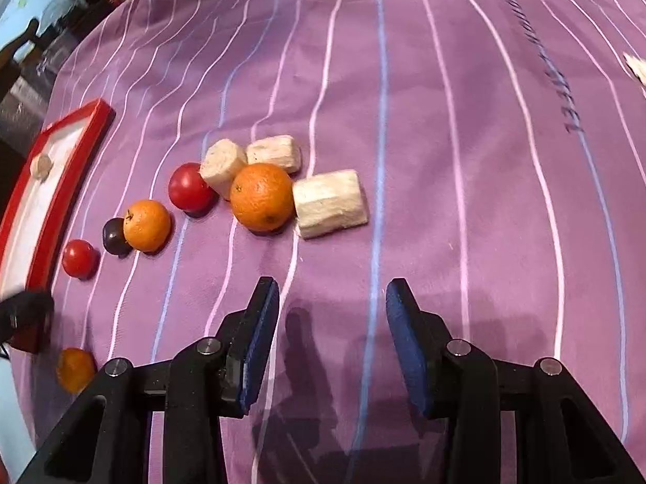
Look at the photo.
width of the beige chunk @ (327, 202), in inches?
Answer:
1.3 inches
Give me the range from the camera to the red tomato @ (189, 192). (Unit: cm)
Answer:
18.0 centimetres
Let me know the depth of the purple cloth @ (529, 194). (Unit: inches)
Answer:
5.5 inches
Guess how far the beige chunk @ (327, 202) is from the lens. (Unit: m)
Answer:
0.150 metres
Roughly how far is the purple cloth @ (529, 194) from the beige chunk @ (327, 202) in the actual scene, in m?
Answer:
0.104 metres
